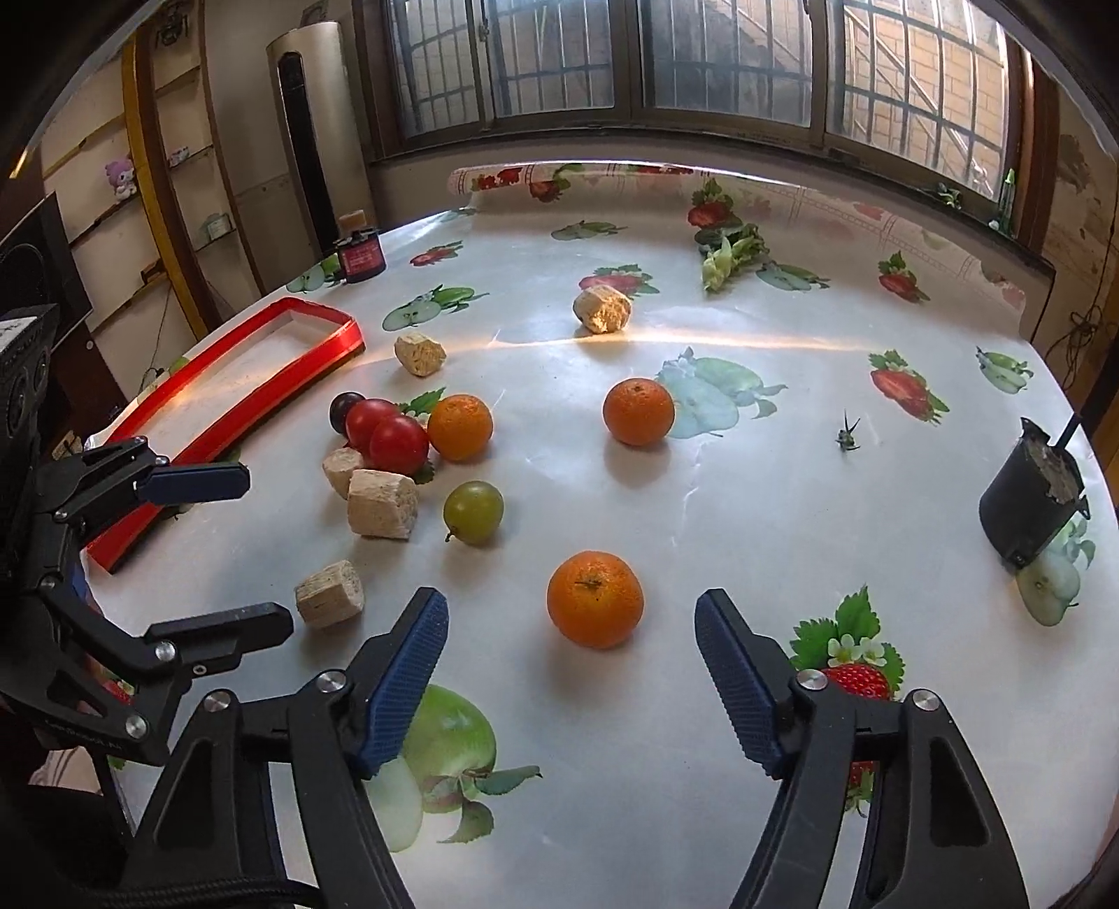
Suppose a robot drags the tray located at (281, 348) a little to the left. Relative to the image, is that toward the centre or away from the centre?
Away from the centre.
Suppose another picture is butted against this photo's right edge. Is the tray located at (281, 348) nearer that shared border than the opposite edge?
No.
